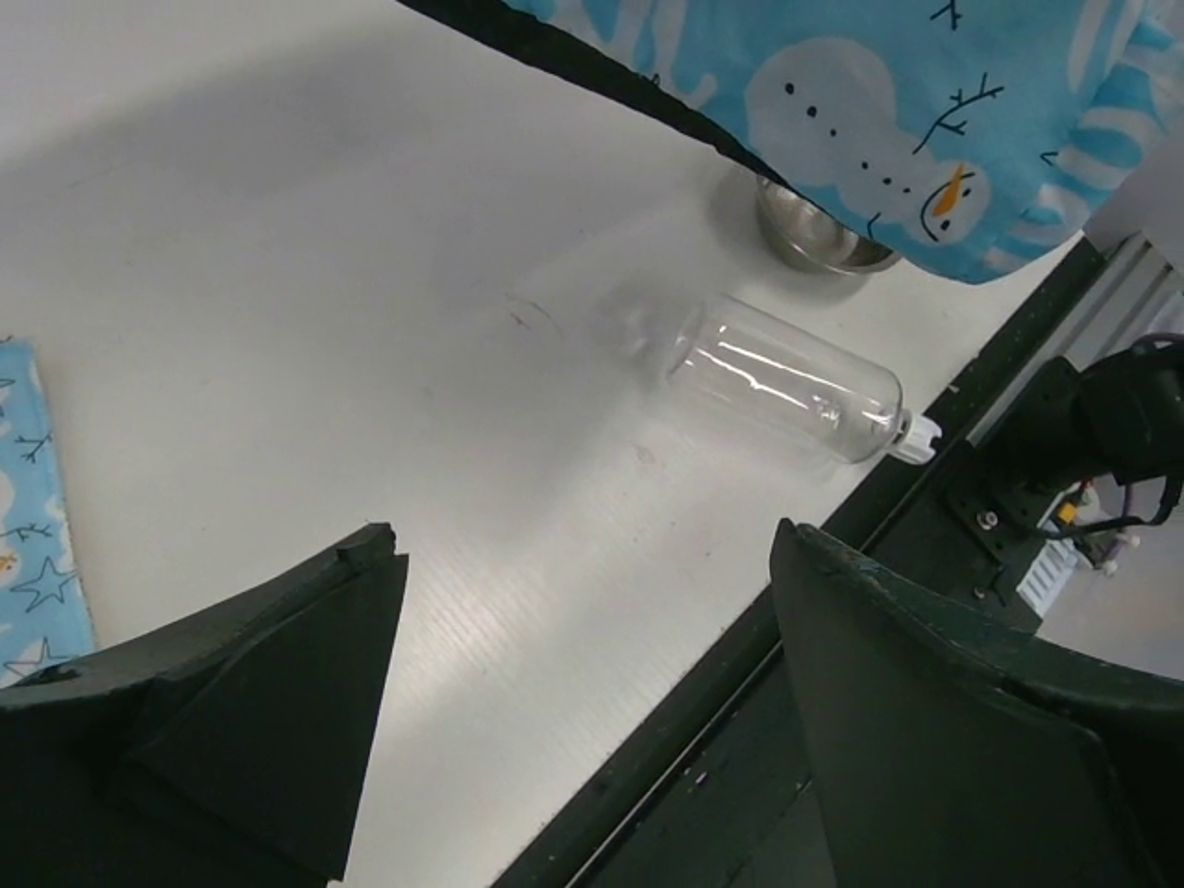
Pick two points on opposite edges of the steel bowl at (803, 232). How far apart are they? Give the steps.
Physical span ~ 9.5 cm
Edges: (757, 208), (867, 273)
Span in the image = sqrt((867 - 757)**2 + (273 - 208)**2) = 128 px
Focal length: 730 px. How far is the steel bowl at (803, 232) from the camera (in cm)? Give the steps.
Depth = focal length * physical span / span in the image = 730 * 9.5 / 128 = 54.2 cm
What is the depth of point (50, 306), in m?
0.38
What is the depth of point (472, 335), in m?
0.45
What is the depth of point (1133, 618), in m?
0.55
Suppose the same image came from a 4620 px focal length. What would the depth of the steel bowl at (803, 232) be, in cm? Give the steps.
Depth = focal length * physical span / span in the image = 4620 * 9.5 / 128 = 342.9 cm
